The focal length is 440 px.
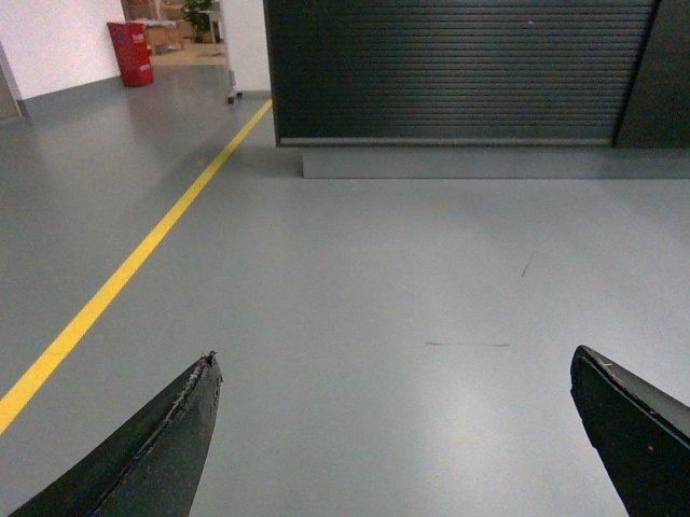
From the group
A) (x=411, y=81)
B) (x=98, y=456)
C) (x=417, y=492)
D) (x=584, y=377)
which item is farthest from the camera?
(x=411, y=81)

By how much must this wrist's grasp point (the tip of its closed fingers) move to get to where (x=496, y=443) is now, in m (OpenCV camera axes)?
(0.240, 0.288, 0.662)

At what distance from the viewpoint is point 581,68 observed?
164.3cm

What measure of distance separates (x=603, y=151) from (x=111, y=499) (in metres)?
2.169

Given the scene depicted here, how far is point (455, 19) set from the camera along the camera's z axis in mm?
1586

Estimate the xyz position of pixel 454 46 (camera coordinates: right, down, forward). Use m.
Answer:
(0.374, -0.837, 1.632)

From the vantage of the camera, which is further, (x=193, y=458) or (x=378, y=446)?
(x=378, y=446)

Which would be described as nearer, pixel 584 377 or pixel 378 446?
pixel 584 377

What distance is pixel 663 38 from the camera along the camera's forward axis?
5.058ft

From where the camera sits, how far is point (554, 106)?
1.719m

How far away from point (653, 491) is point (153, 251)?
4.655 ft

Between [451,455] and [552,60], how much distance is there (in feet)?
5.058

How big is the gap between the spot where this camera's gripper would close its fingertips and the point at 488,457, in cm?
74.5

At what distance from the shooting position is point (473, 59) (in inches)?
65.07

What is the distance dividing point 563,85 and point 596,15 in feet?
0.801

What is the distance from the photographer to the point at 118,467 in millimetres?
67

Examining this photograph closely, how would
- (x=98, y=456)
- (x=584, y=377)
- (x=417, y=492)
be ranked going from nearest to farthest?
(x=98, y=456) → (x=584, y=377) → (x=417, y=492)

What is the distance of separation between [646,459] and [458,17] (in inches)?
71.39

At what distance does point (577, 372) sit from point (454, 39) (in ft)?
5.868

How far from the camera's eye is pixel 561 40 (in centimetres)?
160.3

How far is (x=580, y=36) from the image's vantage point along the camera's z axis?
158.8 cm

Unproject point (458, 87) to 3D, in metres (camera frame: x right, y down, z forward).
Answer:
(0.407, -0.711, 1.705)

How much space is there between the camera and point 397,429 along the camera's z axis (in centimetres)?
78.8

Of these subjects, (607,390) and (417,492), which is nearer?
(607,390)

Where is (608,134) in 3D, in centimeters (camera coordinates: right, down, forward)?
(102.8, -54.4, 175.3)

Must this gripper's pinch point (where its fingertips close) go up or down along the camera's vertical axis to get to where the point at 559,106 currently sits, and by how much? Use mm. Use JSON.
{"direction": "up", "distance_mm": 668}

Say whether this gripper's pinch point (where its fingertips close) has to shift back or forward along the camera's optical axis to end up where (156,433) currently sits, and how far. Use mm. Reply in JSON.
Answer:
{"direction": "back", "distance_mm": 26}
